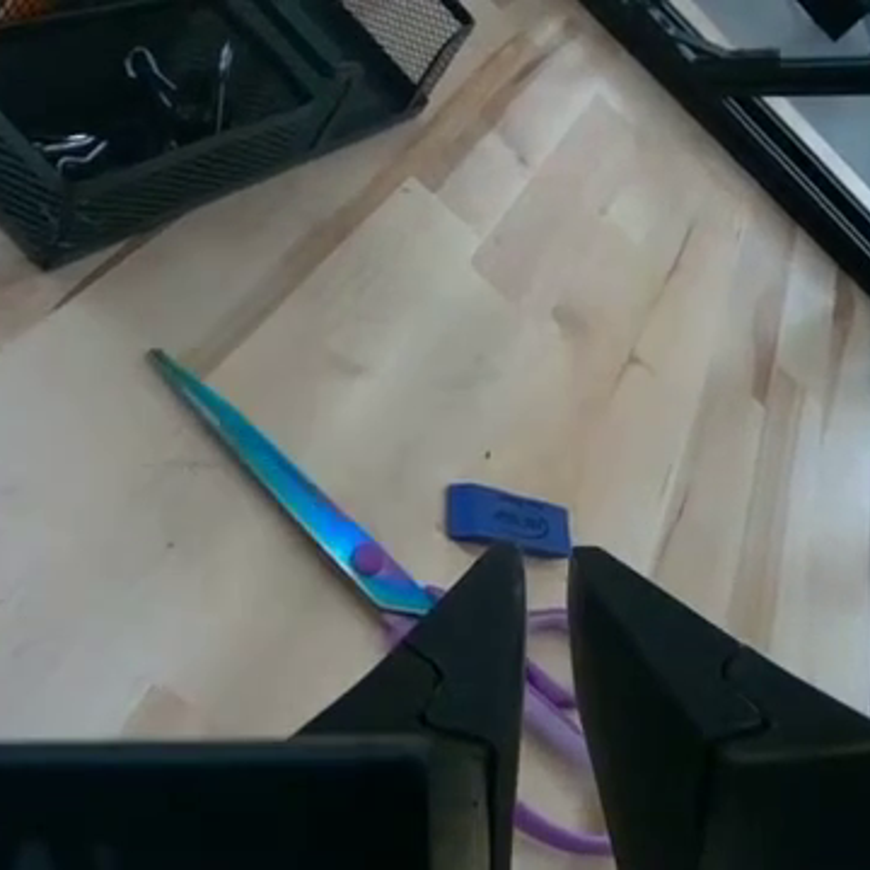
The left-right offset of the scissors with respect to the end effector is 3.3 cm to the left.
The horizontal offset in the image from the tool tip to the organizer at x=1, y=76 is 16.0 cm to the left.
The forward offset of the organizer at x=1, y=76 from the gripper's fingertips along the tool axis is 17.0 cm.
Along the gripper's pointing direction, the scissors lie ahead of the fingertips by 11.6 cm.
